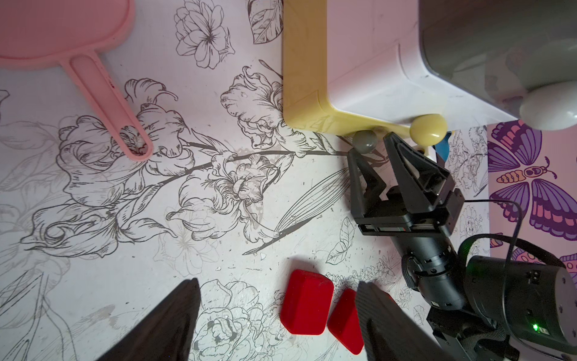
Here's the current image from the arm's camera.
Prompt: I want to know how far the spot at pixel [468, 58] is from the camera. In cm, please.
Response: about 10.7 centimeters

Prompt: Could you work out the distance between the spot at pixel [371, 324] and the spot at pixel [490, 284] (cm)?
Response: about 20.3 centimeters

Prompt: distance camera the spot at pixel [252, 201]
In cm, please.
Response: about 21.6 centimeters

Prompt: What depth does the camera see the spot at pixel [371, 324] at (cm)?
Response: about 8.7 centimeters

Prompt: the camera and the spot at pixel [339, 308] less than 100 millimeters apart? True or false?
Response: false

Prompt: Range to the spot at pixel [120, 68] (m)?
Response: about 0.157 meters

